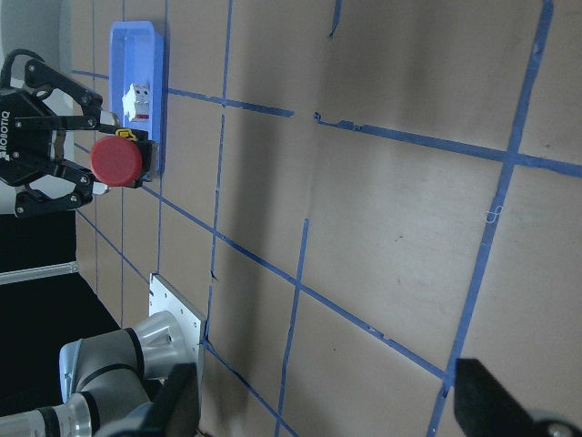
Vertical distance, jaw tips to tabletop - 0.291 m.
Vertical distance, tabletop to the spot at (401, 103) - 0.000 m.
